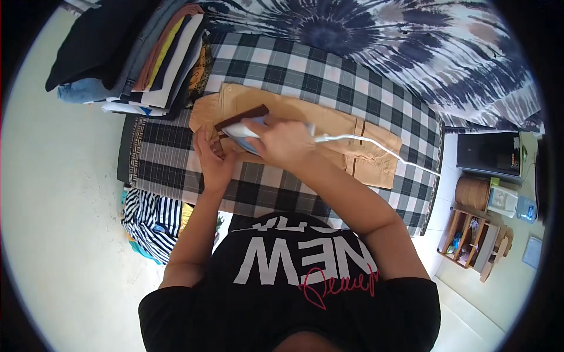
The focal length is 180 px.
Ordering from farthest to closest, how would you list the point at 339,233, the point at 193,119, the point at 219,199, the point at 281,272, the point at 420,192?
the point at 420,192 → the point at 193,119 → the point at 219,199 → the point at 339,233 → the point at 281,272

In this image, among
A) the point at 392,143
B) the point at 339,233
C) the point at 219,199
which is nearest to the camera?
the point at 339,233

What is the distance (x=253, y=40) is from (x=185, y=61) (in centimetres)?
24.0

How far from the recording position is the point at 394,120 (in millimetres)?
462

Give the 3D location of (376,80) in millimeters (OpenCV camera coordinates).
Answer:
(326, -318, 442)

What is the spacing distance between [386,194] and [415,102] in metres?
0.370

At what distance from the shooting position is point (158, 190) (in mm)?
427

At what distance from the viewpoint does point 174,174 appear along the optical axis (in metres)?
0.426

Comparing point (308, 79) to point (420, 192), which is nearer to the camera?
point (308, 79)

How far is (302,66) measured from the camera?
0.420 m

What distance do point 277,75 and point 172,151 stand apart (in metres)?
0.341

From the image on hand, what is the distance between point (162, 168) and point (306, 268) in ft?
1.399

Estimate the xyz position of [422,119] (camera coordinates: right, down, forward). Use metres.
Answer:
(0.553, -0.227, 0.474)

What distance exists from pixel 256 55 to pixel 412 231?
0.799m

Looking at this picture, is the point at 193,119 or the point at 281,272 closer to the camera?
the point at 281,272

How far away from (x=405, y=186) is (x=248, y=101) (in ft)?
1.831

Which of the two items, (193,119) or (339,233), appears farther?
(193,119)

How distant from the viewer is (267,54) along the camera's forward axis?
0.407 metres

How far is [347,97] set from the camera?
1.442ft

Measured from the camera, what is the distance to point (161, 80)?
241 millimetres

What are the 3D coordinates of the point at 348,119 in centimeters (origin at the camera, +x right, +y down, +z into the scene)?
(19.7, -16.2, 43.0)

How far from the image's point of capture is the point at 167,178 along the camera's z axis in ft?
1.391

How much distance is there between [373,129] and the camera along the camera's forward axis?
0.439 metres
